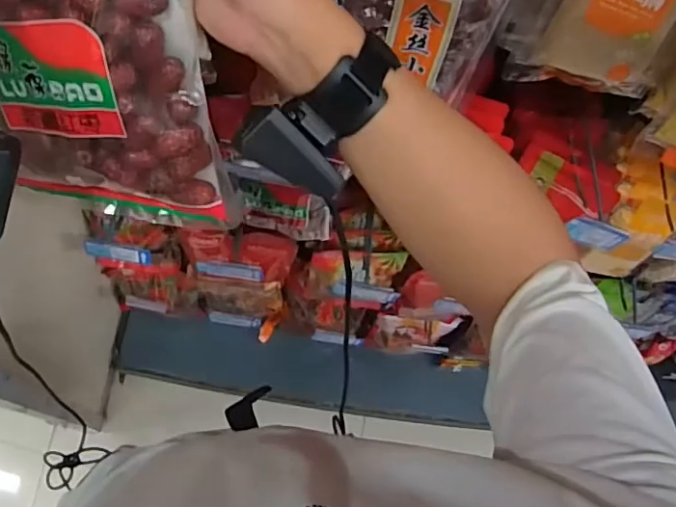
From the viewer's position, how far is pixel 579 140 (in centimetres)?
67.0

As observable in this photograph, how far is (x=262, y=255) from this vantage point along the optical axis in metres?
0.97

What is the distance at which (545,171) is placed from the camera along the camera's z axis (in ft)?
2.22

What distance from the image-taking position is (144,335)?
1388mm

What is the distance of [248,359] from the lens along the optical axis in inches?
57.42

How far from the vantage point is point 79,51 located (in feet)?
1.02

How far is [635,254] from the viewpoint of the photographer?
2.563 ft
